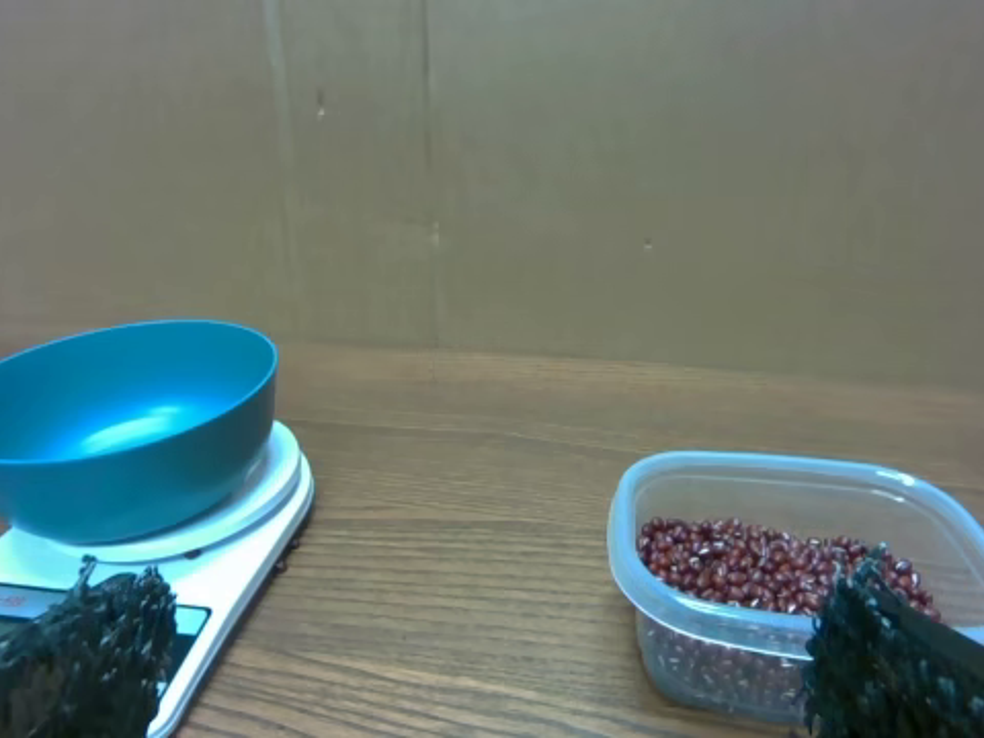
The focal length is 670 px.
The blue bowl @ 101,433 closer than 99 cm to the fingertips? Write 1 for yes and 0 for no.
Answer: 1
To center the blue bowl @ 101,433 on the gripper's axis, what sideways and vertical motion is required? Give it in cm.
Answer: left by 25.0 cm and down by 13.9 cm
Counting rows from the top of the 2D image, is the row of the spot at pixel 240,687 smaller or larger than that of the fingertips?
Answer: larger
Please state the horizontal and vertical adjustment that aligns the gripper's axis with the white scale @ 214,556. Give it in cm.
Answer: left by 15.0 cm and down by 16.3 cm
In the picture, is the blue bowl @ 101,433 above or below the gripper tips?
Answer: above
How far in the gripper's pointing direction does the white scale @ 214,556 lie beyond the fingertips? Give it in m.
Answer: 0.201 m
